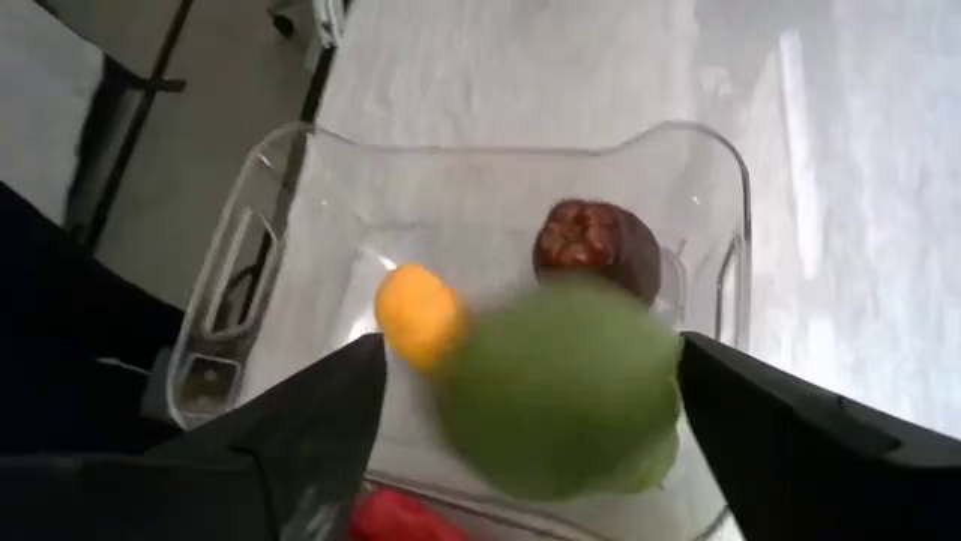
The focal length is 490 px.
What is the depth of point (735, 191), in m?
0.32
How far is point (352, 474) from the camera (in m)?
0.09
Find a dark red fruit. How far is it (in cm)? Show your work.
Pixel: (599, 244)
Endpoints: (595, 274), (612, 205)
Apparent size = √((612 − 595)² + (274 − 205)²) = 71 px
True size ≈ 3.7 cm
Depth = focal length × true size ÷ apparent size = 490 × 3.7 ÷ 71 = 25.5 cm
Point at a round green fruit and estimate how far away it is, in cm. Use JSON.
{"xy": [559, 394], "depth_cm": 10.8}
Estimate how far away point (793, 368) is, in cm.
27.4
